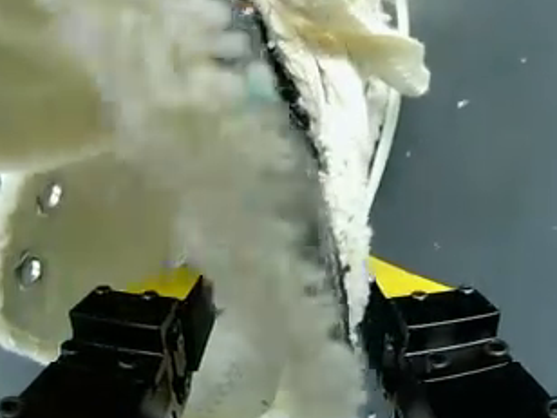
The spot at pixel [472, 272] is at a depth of 16.6 cm.
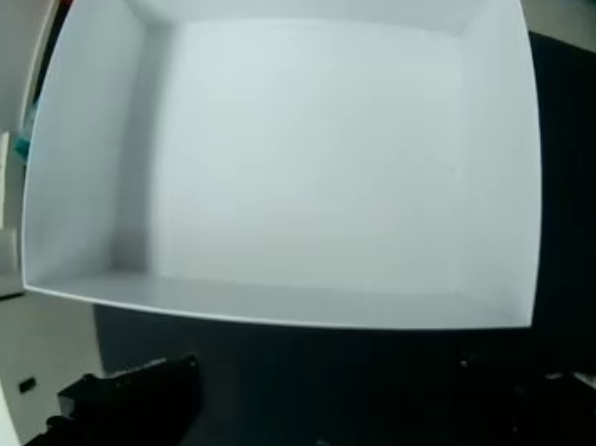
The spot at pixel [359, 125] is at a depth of 34.3 cm.
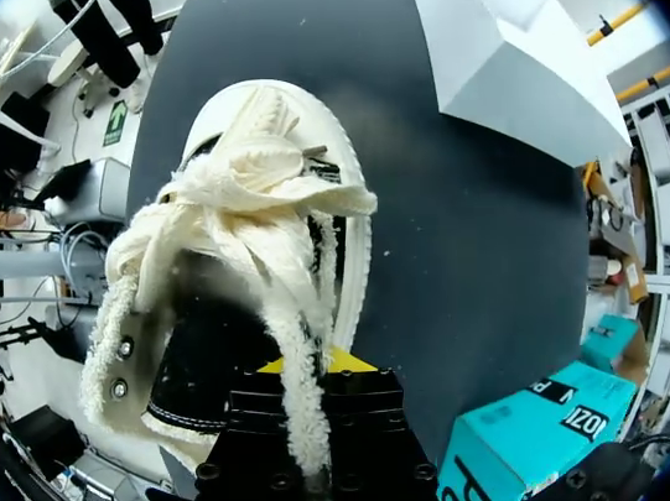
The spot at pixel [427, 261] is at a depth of 25.8 cm.
